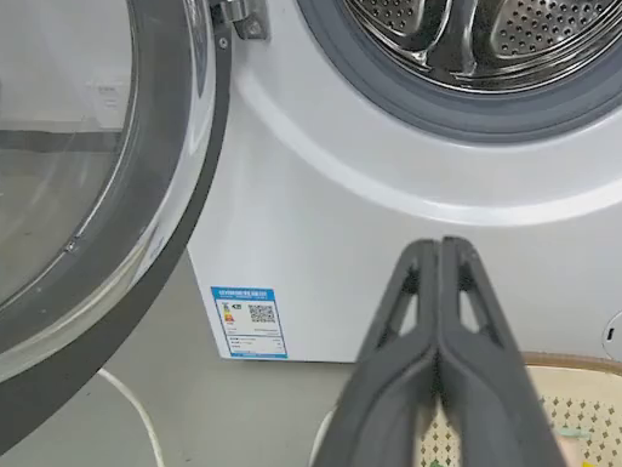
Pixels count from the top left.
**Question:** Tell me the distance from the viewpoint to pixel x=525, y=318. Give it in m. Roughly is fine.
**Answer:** 0.60 metres

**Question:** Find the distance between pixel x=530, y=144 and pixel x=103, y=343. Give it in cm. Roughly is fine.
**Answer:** 37 centimetres

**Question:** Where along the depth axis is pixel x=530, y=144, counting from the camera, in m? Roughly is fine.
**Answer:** 0.51 metres

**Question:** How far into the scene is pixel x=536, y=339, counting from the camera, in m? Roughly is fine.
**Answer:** 0.62 metres

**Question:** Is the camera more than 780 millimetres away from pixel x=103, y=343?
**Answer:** no

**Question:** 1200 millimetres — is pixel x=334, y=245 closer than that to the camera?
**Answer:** yes

